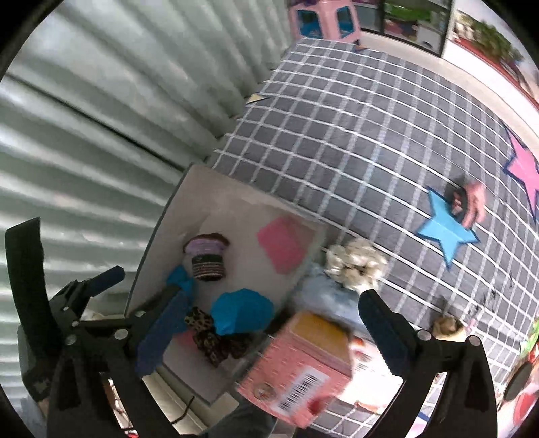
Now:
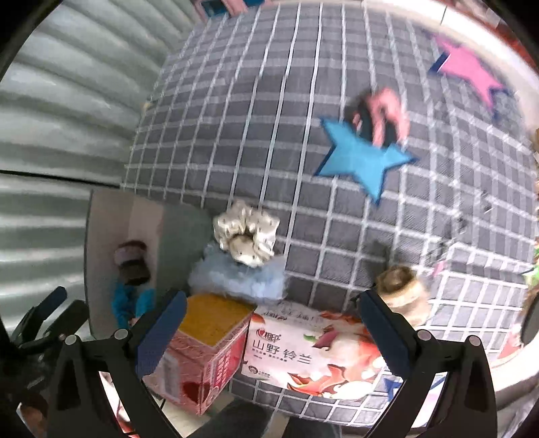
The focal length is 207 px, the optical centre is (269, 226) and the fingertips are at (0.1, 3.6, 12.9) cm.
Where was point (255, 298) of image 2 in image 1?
[356, 323]
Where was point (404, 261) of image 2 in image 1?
[452, 314]
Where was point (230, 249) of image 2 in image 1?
[347, 277]
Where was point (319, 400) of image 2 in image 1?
[353, 417]
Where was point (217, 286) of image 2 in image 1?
[323, 307]
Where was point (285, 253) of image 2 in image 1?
[379, 290]
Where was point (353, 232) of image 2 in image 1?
[428, 285]
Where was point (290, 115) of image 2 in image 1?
[407, 177]
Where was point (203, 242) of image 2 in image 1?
[309, 261]
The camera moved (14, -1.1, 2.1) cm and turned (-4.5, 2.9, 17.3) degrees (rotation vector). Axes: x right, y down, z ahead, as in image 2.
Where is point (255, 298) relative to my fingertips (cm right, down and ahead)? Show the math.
Match in image 1: (356, 323)
Lens distortion: too large to triangulate
Depth by eye ~ 21.8 cm
Right of the camera ~ -1.5 cm
Down from the camera ~ 7.9 cm
Offset = (right, down, depth) - fingertips = (-1.5, 7.9, 21.8) - (0.1, 3.6, 12.9) = (-1.6, 4.3, 8.9) cm
Would closing now pinch that exact spot? no
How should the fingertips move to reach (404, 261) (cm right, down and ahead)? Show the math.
Match in image 1: (452, 314)
Lens distortion: too large to triangulate
Depth by eye ~ 20.1 cm
Right of the camera ~ 15.6 cm
Down from the camera ~ 4.1 cm
Offset = (right, down, depth) - fingertips = (15.6, 4.1, 20.1) - (0.1, 3.6, 12.9) = (15.5, 0.5, 7.2) cm
Would closing now pinch that exact spot? no
